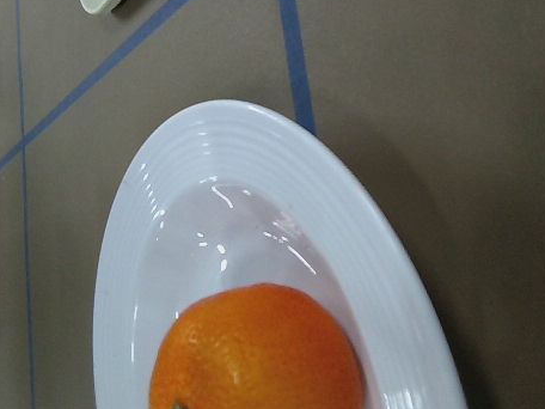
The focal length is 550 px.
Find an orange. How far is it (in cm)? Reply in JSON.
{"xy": [256, 359], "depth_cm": 16.1}
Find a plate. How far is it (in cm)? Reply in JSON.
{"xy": [232, 199], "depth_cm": 21.9}
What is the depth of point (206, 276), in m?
0.249
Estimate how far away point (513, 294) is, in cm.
15.2
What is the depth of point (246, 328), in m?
0.169
